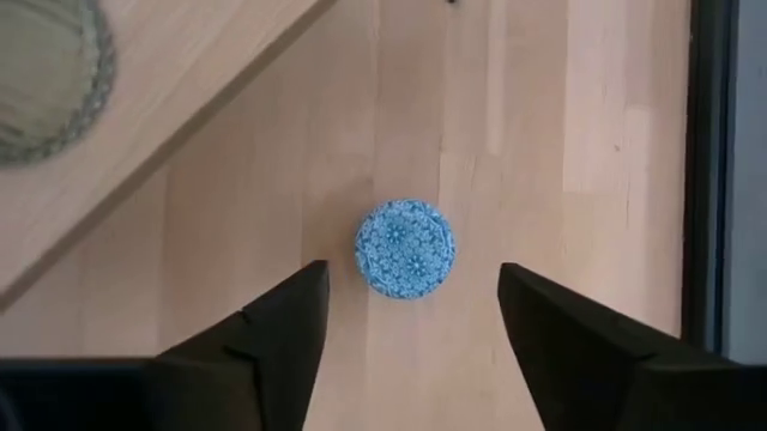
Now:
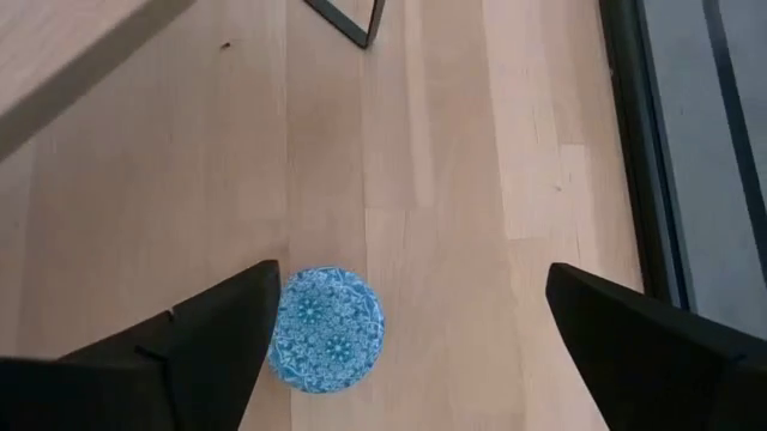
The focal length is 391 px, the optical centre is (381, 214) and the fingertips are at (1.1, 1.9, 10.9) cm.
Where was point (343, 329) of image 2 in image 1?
[421, 250]
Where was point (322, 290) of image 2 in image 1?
[407, 217]
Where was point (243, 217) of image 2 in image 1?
[335, 153]
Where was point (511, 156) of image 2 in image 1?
[577, 115]
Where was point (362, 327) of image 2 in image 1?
[437, 251]
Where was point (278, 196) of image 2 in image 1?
[367, 136]
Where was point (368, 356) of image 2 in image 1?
[440, 274]
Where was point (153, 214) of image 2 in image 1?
[263, 146]
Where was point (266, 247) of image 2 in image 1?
[353, 180]
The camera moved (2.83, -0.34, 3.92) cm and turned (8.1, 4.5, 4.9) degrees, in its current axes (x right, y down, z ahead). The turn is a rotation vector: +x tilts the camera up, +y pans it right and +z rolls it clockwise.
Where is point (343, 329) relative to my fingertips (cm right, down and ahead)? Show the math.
Same point in image 1: (421, 250)
Lens distortion: small
Corrected for the turn = (421, 250) rotated by (-8.1, -4.5, -4.9) degrees = (396, 304)
Disparity in x = 396 − 343 = 53 px
Pixels from centre = 396 − 381 = 15 px
Depth = (focal length × move right − pixels from centre × move ahead) ÷ disparity = (391 × 2.83 − 15 × 3.92) ÷ 53 = (1106.53 − 58.8) ÷ 53 = 1047.73 ÷ 53 = 19.8 cm
Right of the camera = (x − centre x) × depth ÷ focal length = (343 − 381) × 19.8 ÷ 391 = -1.9 cm
Down from the camera = (y − centre y) × depth ÷ focal length = (329 − 214) × 19.8 ÷ 391 = 5.8 cm
Offset = (right, down, depth) − fingertips = (-1.9, 5.8, 19.8) − (1.1, 1.9, 10.9) = (-3.0, 3.9, 8.9) cm
If I closed now, would that point be between the fingertips? no
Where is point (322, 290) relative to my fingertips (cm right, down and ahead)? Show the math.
Same point in image 1: (407, 217)
Lens distortion: small
Corrected for the turn = (407, 217) rotated by (-8.1, -4.5, -4.9) degrees = (379, 272)
Disparity in x = 379 − 322 = 57 px
Pixels from centre = 379 − 381 = -2 px
Depth = (focal length × move right − pixels from centre × move ahead) ÷ disparity = (391 × 2.83 − (-2) × 3.92) ÷ 57 = (1106.53 − (-7.84)) ÷ 57 = 1114.37 ÷ 57 = 19.6 cm
Right of the camera = (x − centre x) × depth ÷ focal length = (322 − 381) × 19.6 ÷ 391 = -3.0 cm
Down from the camera = (y − centre y) × depth ÷ focal length = (290 − 214) × 19.6 ÷ 391 = 3.8 cm
Offset = (right, down, depth) − fingertips = (-3.0, 3.8, 19.6) − (1.1, 1.9, 10.9) = (-4.1, 1.9, 8.7) cm
If I closed now, would that point be between the fingertips? no
